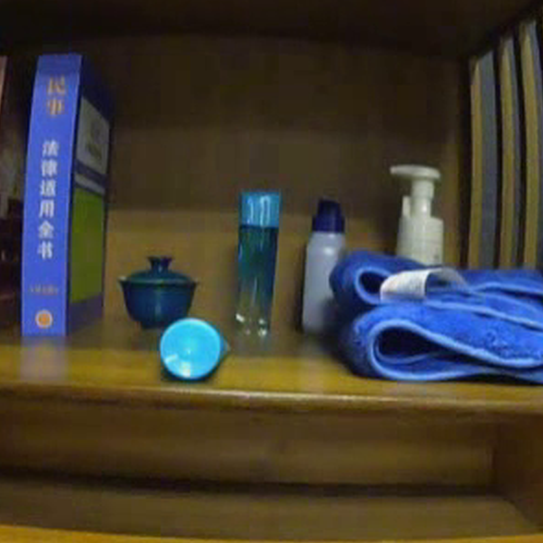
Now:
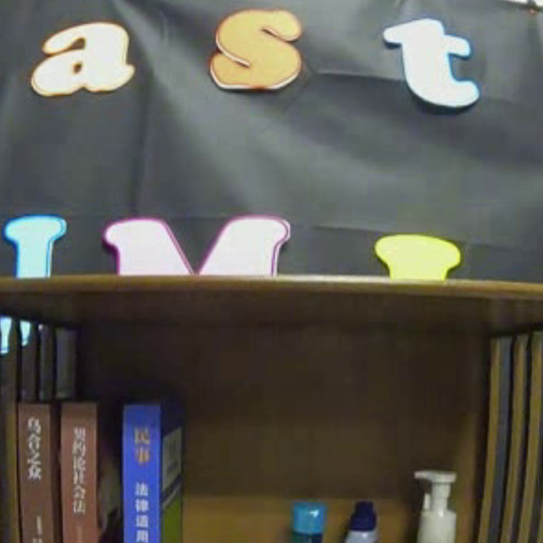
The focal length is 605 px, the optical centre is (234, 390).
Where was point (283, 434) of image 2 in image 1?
[229, 142]
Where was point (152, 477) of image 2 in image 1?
[64, 135]
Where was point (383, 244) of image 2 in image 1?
hidden
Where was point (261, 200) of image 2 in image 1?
out of view
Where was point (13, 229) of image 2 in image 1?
out of view
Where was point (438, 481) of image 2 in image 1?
[419, 176]
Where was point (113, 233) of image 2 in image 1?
hidden
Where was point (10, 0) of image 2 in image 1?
out of view
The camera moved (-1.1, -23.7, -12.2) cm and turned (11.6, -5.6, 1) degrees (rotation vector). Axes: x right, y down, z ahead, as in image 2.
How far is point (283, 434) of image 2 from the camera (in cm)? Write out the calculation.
Match in image 1: (229, 142)
Lens distortion: too large to triangulate
Estimated depth ≈ 75.3 cm
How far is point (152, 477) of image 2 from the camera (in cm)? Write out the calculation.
Match in image 1: (64, 135)
Lens distortion: too large to triangulate
Estimated depth ≈ 59.6 cm
